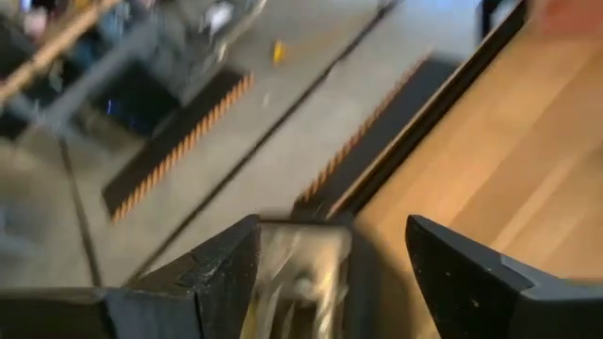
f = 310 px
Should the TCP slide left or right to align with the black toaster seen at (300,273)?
left
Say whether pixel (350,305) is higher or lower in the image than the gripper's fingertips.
lower
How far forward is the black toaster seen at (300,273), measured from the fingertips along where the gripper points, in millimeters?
around 81 millimeters
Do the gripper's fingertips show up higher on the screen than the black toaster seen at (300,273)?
yes
